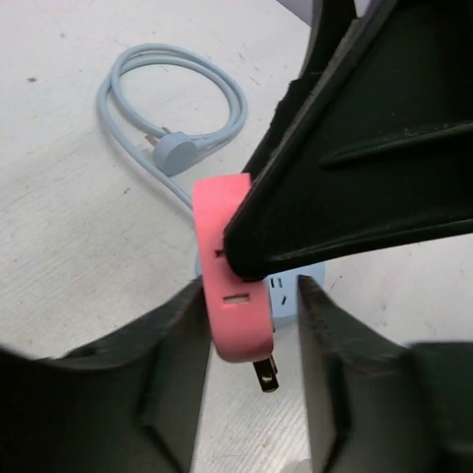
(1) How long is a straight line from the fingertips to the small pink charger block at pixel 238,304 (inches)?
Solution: Distance is 1.7 inches.
